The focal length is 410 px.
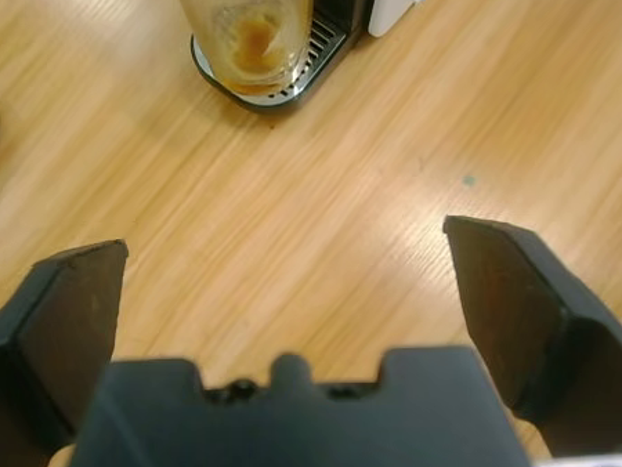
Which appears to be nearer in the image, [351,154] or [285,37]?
[285,37]

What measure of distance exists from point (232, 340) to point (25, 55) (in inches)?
9.85

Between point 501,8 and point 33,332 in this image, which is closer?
point 33,332

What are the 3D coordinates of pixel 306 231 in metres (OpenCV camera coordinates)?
(-0.003, -0.001, 0.270)

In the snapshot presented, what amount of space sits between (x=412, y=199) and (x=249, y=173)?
10.9cm

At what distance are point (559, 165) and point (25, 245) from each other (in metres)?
0.356

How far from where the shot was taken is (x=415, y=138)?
11.27 inches

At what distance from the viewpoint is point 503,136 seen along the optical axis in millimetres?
289

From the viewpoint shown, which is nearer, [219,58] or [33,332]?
[33,332]

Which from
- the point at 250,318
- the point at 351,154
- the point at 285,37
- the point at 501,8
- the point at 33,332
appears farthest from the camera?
the point at 501,8

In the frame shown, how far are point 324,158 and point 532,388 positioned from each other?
218 mm

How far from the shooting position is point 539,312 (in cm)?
8.0

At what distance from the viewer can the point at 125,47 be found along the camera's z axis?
29.3 centimetres

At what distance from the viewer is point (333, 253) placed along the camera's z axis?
26.7cm

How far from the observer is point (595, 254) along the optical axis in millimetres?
273

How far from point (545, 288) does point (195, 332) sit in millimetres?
215

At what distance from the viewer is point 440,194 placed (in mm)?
279

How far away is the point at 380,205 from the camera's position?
275 mm

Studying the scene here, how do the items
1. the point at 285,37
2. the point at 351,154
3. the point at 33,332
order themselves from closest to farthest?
the point at 33,332 < the point at 285,37 < the point at 351,154

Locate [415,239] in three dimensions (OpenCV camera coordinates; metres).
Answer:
(0.067, 0.004, 0.271)

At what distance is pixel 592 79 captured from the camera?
0.984 feet

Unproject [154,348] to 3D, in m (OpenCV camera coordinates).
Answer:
(-0.100, 0.073, 0.249)

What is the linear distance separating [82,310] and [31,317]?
0.69 inches
